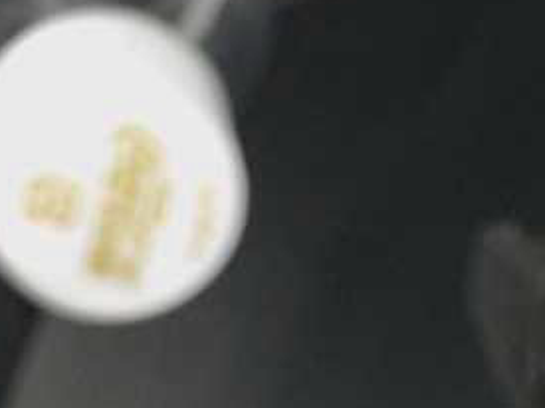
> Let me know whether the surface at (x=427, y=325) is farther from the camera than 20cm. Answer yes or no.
yes
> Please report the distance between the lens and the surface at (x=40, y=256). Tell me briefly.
Estimated at 14cm.
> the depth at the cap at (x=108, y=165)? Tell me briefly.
Roughly 14cm.
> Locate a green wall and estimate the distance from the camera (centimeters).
The camera can't see the green wall from here.
